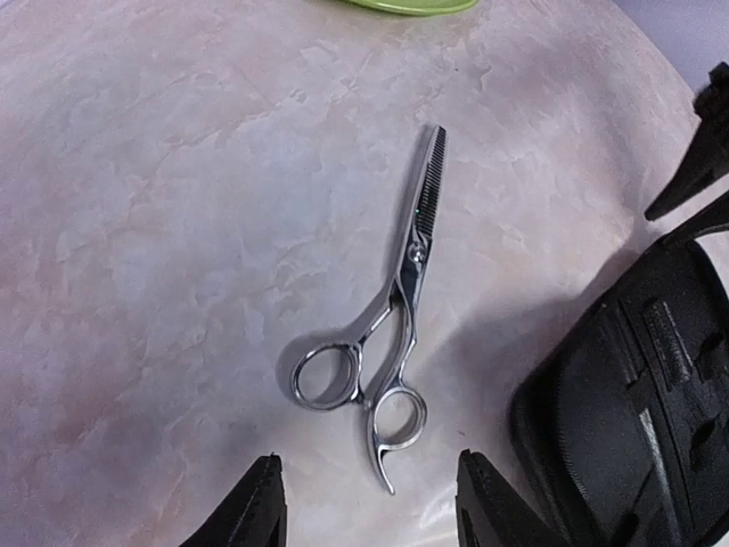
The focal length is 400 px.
estimated 3D distance, point (466, 68) to point (391, 204): 11.2 cm
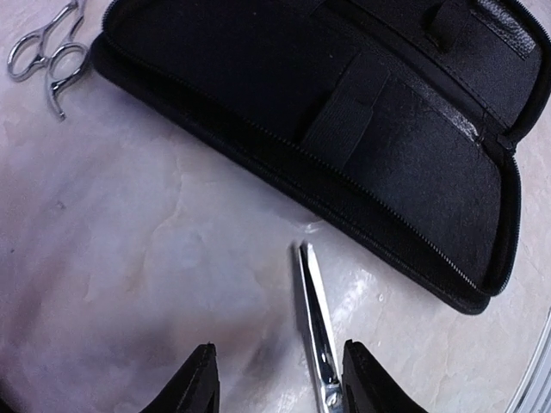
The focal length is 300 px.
estimated 3D distance, point (448, 348) to point (348, 71): 15.2 cm
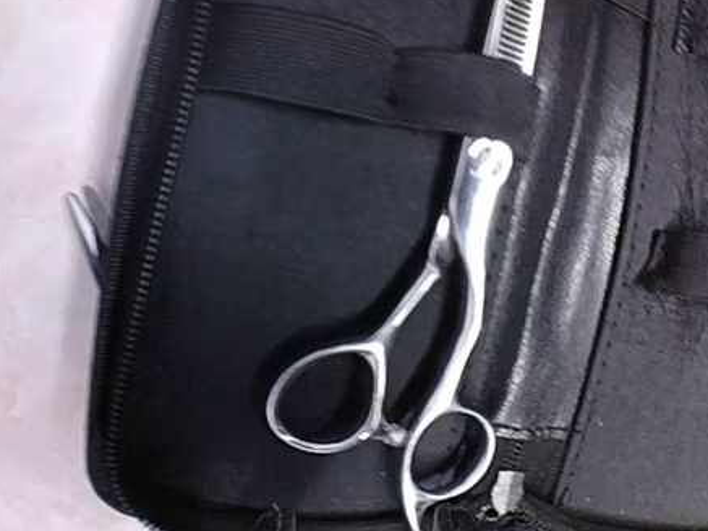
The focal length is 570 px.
estimated 3D distance, point (514, 219) to point (548, 399): 4.8 cm
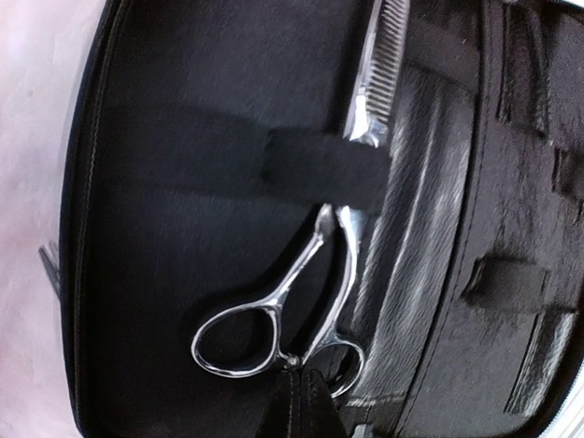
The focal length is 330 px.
estimated 3D distance, point (521, 301) to point (570, 269): 4.2 cm
